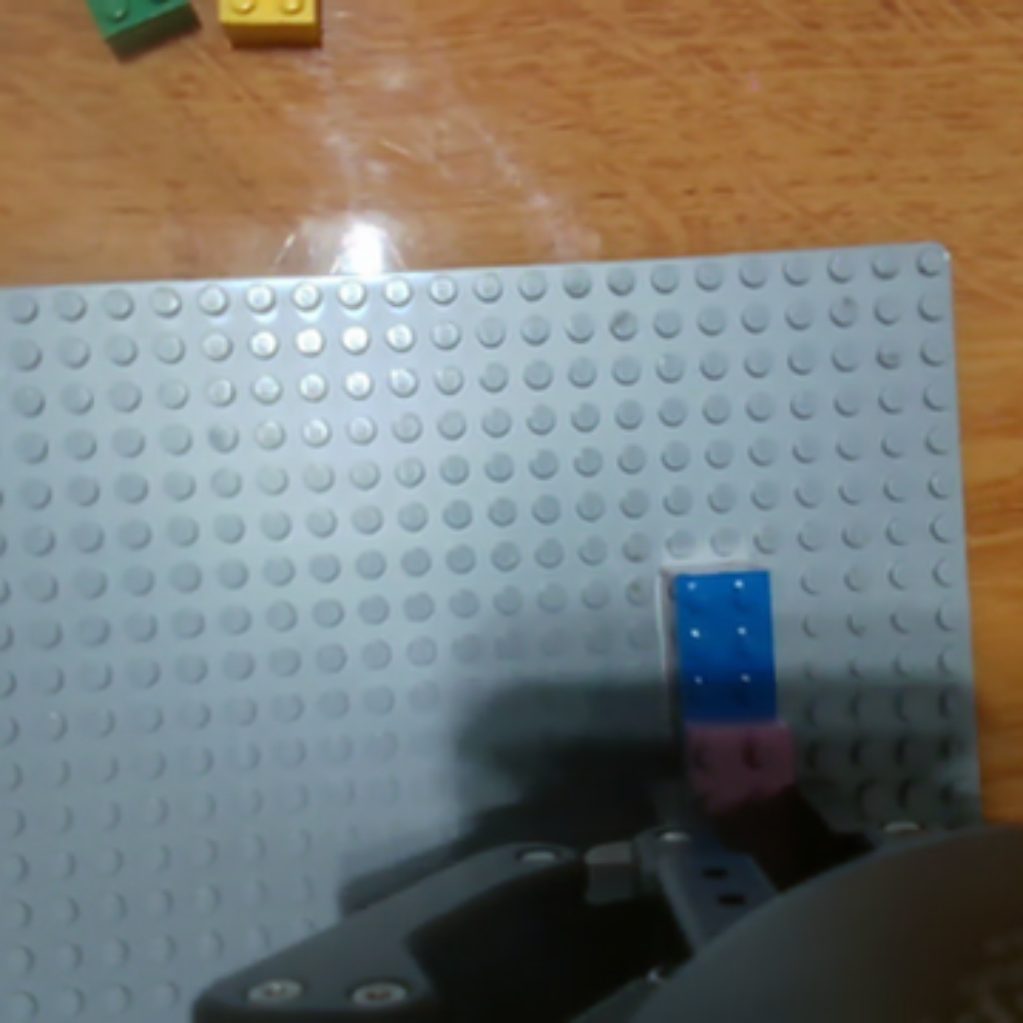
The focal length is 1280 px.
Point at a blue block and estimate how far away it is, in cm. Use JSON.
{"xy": [720, 601], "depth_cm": 21.9}
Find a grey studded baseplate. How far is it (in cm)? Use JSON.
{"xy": [126, 595], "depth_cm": 22.4}
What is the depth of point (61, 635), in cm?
22.3
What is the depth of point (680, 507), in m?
0.23
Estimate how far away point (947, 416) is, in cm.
23.6
